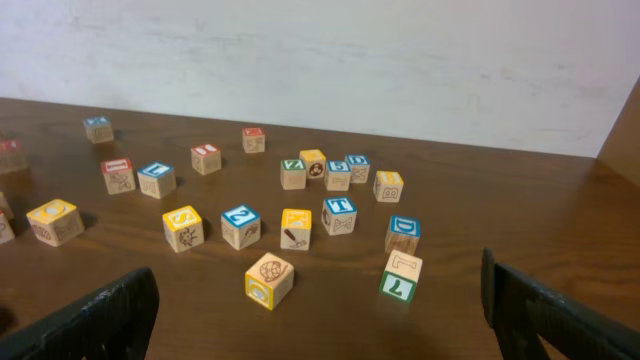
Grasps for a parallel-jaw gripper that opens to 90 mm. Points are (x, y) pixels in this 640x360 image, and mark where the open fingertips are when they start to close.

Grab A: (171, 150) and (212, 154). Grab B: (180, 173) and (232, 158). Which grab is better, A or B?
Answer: B

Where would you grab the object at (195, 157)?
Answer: [[185, 162], [228, 167]]

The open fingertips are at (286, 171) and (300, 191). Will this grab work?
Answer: Yes

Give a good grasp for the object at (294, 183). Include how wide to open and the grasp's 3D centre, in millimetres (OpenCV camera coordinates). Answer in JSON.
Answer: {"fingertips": [[277, 170], [287, 193]], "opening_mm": 58, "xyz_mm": [-47, 4, 436]}

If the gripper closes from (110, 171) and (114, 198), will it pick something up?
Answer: Yes

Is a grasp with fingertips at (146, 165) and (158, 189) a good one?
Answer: No

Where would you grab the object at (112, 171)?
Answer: [[88, 186], [151, 178]]

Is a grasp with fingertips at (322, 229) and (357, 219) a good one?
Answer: Yes

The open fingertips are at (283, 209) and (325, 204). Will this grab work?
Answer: No

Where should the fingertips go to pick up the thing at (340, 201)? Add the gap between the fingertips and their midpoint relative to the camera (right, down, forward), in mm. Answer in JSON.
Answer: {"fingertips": [[316, 224], [358, 218]], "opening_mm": 53, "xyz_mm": [24, 50, 376]}

